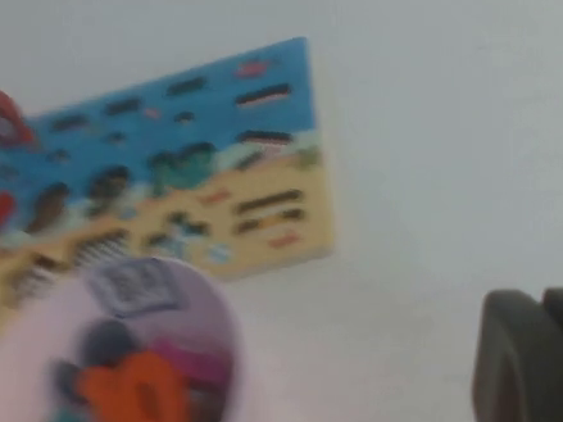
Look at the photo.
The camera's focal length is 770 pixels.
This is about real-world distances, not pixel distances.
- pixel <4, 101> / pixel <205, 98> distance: 13 cm.
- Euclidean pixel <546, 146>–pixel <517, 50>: 7 cm.
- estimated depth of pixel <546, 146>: 34 cm.
